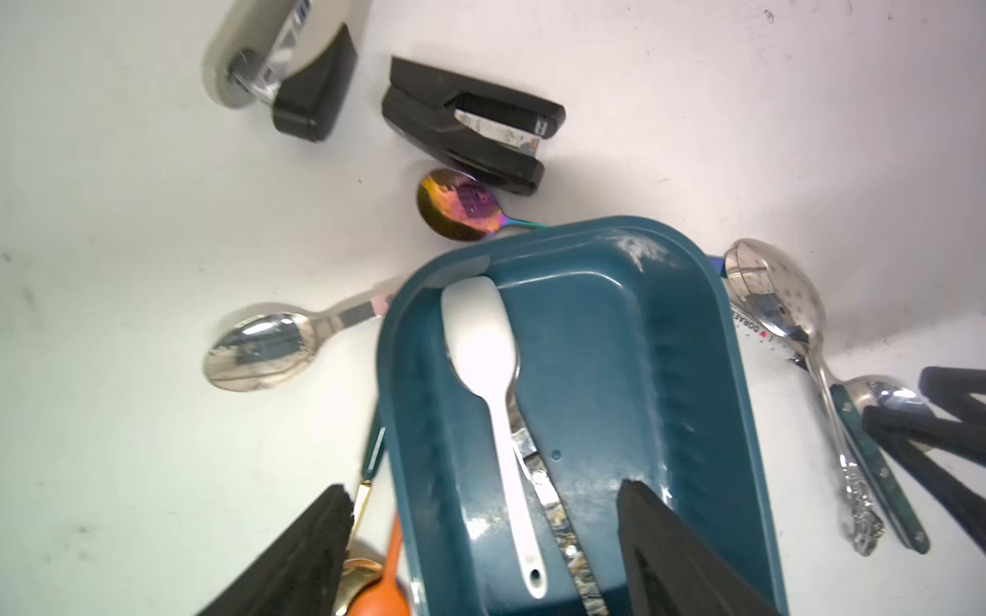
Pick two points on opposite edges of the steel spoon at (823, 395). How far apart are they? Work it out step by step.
Actual size ~ 16.5 cm
Endpoints: (749, 240), (868, 488)
Size in pixels = sqrt((868 - 749)**2 + (488 - 240)**2) = 275 px
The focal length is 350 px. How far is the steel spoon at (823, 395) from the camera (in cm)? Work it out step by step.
Distance from the camera = focal length * actual size / size in pixels = 350 * 16.5 / 275 = 21.0 cm
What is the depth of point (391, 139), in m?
0.220
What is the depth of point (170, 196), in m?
0.219
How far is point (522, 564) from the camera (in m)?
0.213
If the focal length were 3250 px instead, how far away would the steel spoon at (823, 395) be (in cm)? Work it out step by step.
Distance from the camera = focal length * actual size / size in pixels = 3250 * 16.5 / 275 = 195.0 cm
